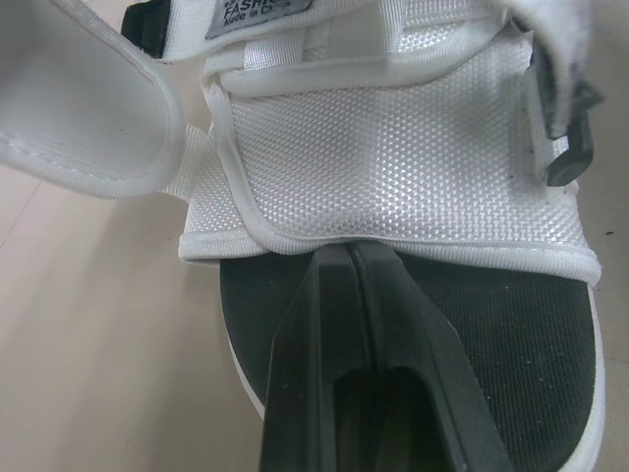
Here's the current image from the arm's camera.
[request] Not the pixel distance, the real one: how far is the point at (553, 158) from the point at (433, 275) (mm)?
[reply] 35 mm.
[request] distance from camera to the point at (533, 441) (mm)?
[reply] 72 mm.
[request] Estimate the camera's range to the point at (30, 145). Answer in mm.
[reply] 73 mm.
[request] the depth at the point at (433, 275) (mm)?
[reply] 88 mm.
[request] Please report the distance between the lens and the point at (552, 243). Answer in mm.
[reply] 82 mm.
[request] Please tell me the depth of the point at (46, 143) as seen from the camera. Answer in mm.
[reply] 76 mm.
